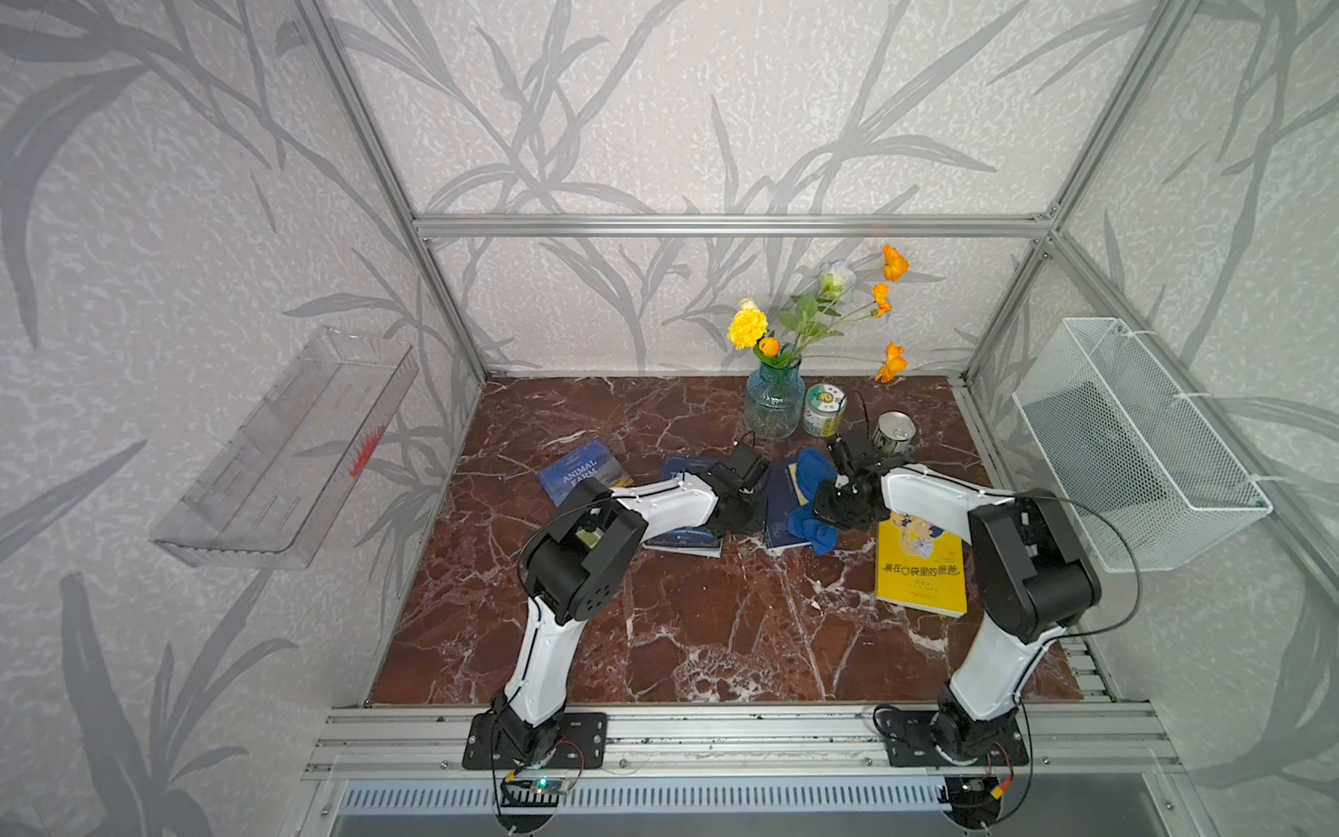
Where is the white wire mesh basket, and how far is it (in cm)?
(1174, 499), 60.1 cm
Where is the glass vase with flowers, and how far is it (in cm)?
(775, 395), 104.2 cm
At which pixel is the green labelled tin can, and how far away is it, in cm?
(826, 401), 106.8 cm
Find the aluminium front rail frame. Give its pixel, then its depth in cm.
(1072, 743), 77.3 cm
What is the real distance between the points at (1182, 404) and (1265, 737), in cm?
41.7
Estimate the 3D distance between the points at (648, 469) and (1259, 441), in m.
0.915
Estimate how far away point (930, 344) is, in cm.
121.8
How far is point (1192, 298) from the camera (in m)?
0.719
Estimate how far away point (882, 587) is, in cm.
89.5
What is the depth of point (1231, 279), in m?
0.663
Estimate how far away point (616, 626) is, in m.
0.864
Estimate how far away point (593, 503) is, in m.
0.552
